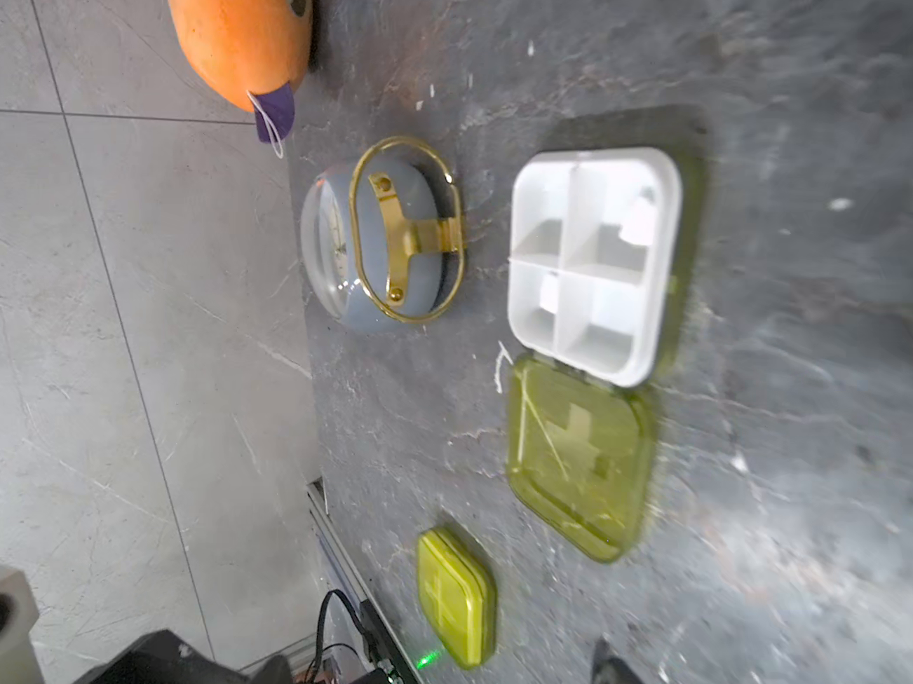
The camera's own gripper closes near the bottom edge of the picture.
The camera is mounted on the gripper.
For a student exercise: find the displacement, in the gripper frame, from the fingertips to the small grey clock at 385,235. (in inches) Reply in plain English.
1.3 inches left, 2.2 inches up and 6.9 inches forward to get there.
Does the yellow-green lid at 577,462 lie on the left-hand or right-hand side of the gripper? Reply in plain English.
Looks like right.
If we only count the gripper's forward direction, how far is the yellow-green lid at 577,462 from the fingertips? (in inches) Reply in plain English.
Approx. 4.0 inches.
